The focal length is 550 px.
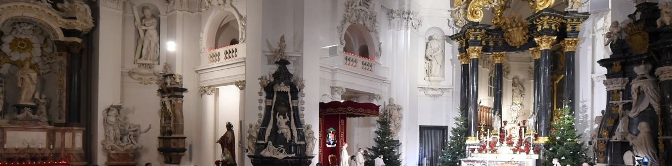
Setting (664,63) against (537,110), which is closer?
(664,63)

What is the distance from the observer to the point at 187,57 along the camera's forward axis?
56.9 feet

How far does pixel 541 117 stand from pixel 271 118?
831 cm

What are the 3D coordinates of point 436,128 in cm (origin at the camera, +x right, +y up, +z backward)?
(365, -167, -1995)

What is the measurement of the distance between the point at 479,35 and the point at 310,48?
611 cm

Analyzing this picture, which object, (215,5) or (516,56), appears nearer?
(215,5)

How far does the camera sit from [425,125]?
19918 mm

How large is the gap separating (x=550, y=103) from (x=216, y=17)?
10.8 metres

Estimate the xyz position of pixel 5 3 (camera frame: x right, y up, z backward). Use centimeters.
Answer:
(-831, 200, -1435)

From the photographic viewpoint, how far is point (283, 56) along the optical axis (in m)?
14.4

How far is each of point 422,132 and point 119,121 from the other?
1002cm

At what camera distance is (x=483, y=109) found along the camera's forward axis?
19.4 metres

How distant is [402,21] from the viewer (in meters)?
19.0

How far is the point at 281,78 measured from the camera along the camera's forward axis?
14118 millimetres

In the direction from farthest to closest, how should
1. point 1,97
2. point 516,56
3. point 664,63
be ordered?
point 516,56 → point 1,97 → point 664,63

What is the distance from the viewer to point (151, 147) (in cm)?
1701

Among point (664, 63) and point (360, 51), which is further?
point (360, 51)

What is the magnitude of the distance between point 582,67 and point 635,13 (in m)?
9.32

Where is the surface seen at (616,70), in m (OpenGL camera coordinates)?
(4.48, 0.19, -8.60)

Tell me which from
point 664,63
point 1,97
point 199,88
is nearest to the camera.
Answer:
point 664,63

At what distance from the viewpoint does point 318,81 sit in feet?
50.7

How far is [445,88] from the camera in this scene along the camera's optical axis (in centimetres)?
2009

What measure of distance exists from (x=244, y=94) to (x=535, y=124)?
8877 mm
